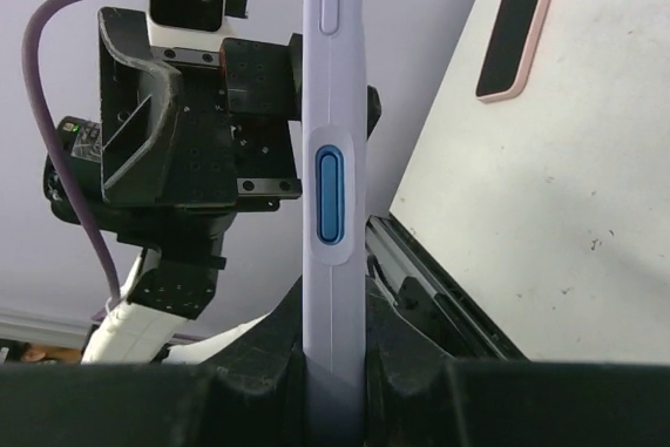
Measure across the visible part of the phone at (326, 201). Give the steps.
Physical size ≈ 1.2 cm
Endpoints: (304, 201), (365, 201)
Size in the image = 365 - 304 = 61 px
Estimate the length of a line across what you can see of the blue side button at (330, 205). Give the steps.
Physical size ≈ 1.9 cm
Endpoints: (330, 146), (330, 244)
Size in the image = 244 - 146 = 98 px
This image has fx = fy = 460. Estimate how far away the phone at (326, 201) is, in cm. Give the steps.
Distance = focal length * physical size / size in the image = 460 * 1.2 / 61 = 9.0 cm
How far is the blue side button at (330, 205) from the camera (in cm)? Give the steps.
Distance = focal length * physical size / size in the image = 460 * 1.9 / 98 = 8.9 cm
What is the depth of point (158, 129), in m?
0.168
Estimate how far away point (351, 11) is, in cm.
9.1
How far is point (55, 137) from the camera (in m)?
0.264
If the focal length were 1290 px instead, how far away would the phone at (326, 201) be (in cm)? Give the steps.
Distance = focal length * physical size / size in the image = 1290 * 1.2 / 61 = 25.4 cm
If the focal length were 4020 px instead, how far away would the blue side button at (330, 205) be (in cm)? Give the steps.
Distance = focal length * physical size / size in the image = 4020 * 1.9 / 98 = 77.9 cm
